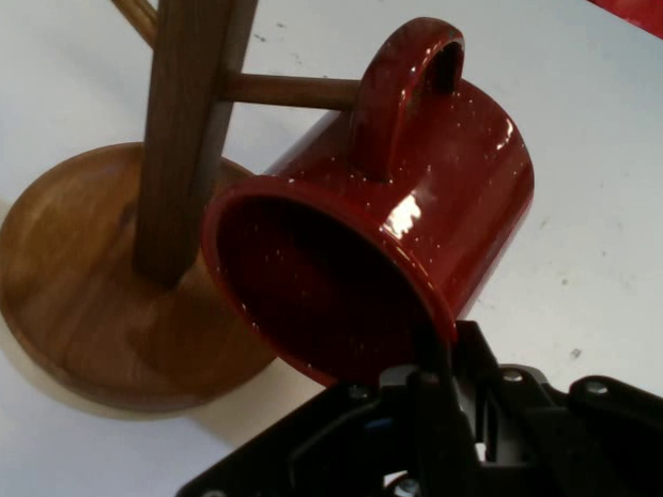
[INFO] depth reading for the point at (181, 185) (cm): 23.8
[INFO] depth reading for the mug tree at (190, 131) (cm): 21.5
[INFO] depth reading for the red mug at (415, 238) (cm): 16.4
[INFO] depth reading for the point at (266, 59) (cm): 44.6
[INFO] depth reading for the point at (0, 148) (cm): 34.1
